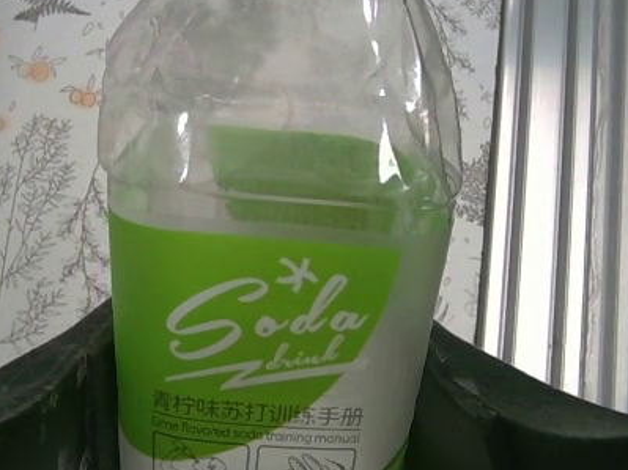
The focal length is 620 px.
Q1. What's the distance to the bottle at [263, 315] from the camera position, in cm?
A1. Looks like 8.6 cm.

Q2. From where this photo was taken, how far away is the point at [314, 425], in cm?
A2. 9.2 cm or so.

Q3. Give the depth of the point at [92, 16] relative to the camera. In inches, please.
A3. Around 15.1 in.

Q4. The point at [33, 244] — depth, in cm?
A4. Approximately 35.7 cm.

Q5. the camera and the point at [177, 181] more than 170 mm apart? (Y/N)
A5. N

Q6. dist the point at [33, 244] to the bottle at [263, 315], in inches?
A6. I'd say 12.4 in.

